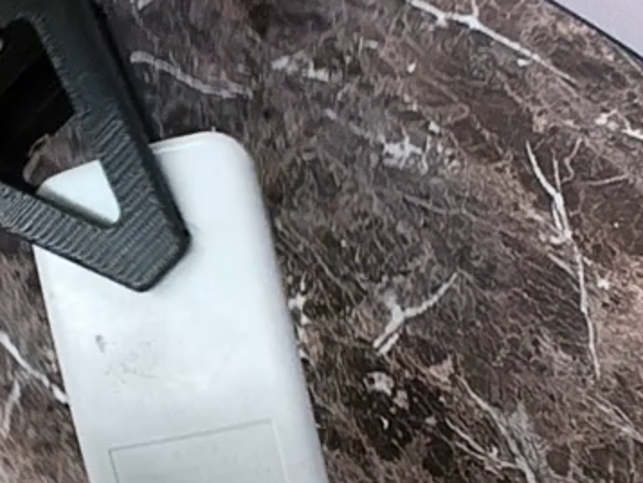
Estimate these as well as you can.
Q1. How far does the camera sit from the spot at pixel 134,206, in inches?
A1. 5 inches

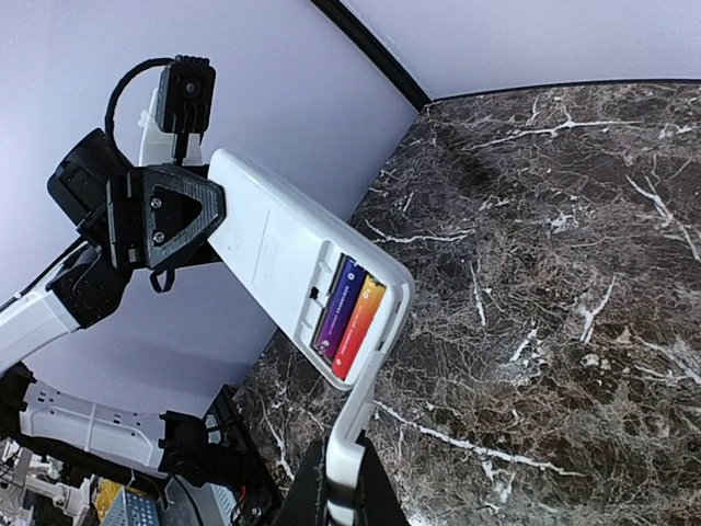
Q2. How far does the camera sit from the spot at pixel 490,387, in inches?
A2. 13 inches

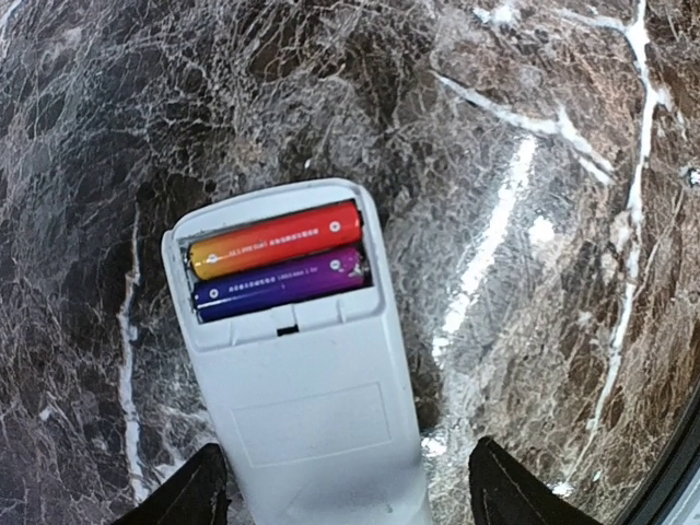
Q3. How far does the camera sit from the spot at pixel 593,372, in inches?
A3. 4 inches

